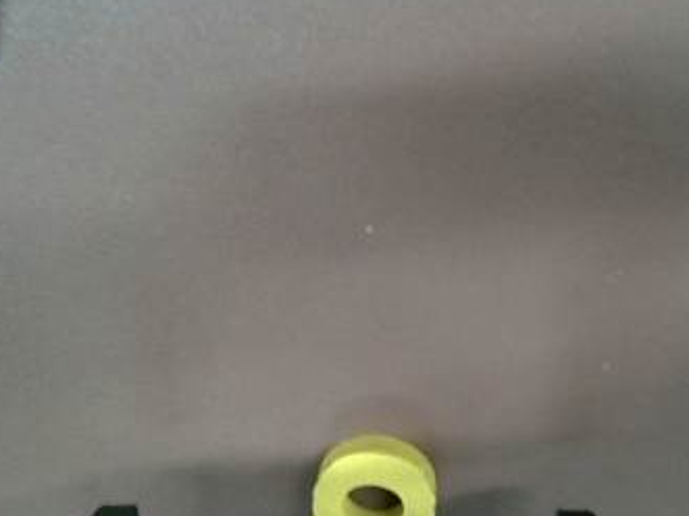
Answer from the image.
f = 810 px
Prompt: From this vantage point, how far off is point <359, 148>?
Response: 146mm.

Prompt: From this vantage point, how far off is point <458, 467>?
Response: 162mm.

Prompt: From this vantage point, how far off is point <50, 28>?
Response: 145mm.

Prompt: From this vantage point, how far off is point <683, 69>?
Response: 137mm.

